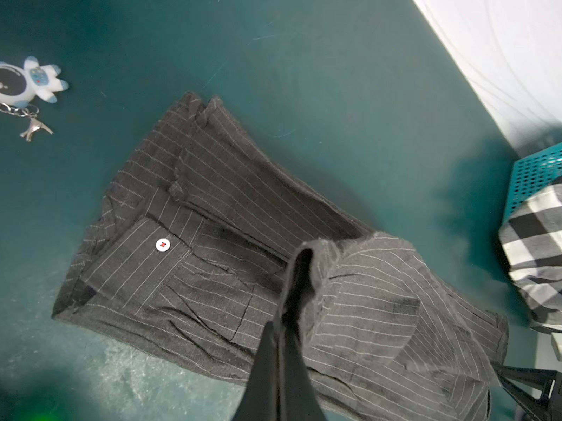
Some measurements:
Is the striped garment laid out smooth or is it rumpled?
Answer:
Rumpled and partly folded
Which sits in front relative to the camera, the surface at [123, 323] or the surface at [461, 186]? Reply in plain English.
Answer:
The surface at [123, 323], I think.
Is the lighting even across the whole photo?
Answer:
No, some areas are brighter while the corners at the left are darker.
depth from camera for the surface at [163, 63]
A rough figure will do. Reply in plain English.
Answer:
Depth: 227 mm.
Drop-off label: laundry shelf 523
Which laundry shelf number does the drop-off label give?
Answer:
The label gives laundry shelf 523.
From the camera, how far is the surface at [235, 224]? A rough figure will do. Reply in plain English.
Answer:
About 246 mm from the camera.
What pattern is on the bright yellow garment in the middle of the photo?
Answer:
The garment is dark grey, with thin pale stripes
